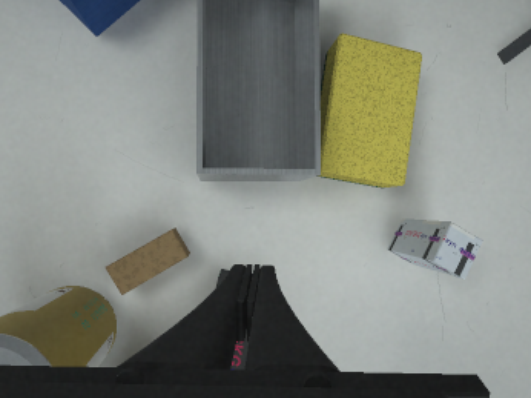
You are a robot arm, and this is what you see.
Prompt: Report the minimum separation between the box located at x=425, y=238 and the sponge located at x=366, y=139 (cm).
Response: 3.3

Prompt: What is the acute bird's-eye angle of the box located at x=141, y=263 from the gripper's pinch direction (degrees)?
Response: 31

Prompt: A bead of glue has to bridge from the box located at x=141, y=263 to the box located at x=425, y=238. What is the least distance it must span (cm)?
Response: 17.0

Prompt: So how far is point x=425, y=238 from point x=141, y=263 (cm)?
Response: 21.3

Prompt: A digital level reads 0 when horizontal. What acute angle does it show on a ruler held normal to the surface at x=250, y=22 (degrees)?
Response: 90

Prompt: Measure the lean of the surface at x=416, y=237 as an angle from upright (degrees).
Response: 0

